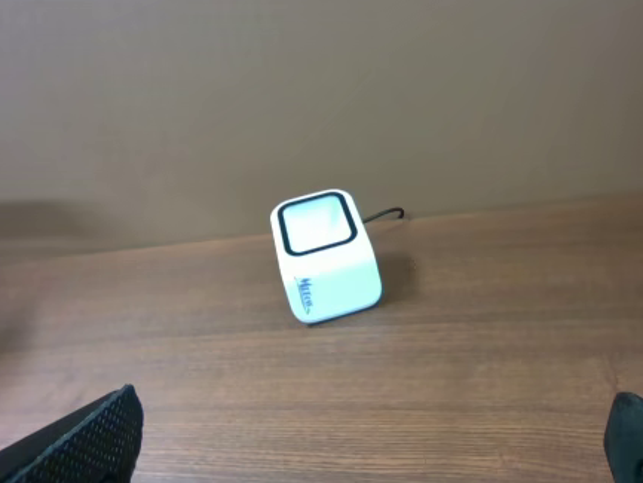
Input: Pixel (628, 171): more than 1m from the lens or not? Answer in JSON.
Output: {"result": false}
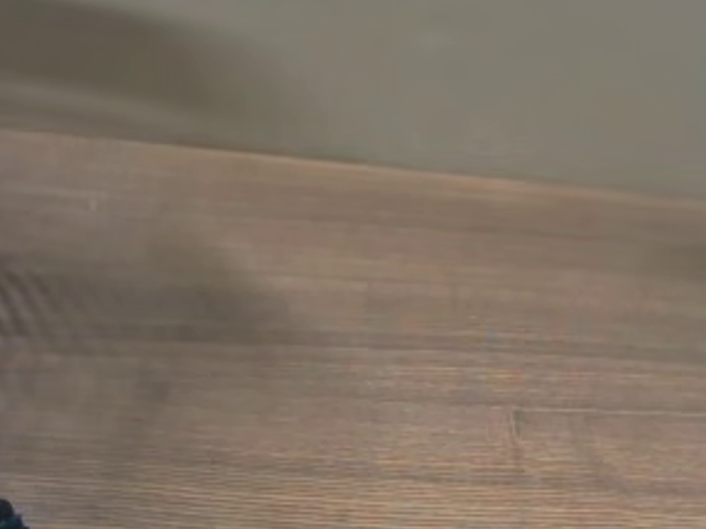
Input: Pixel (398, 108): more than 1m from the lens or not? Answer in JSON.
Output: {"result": false}
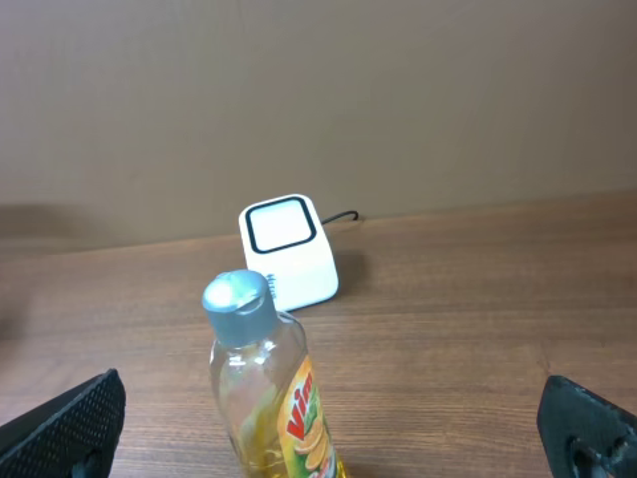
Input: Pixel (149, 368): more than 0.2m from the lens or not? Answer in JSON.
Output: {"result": true}
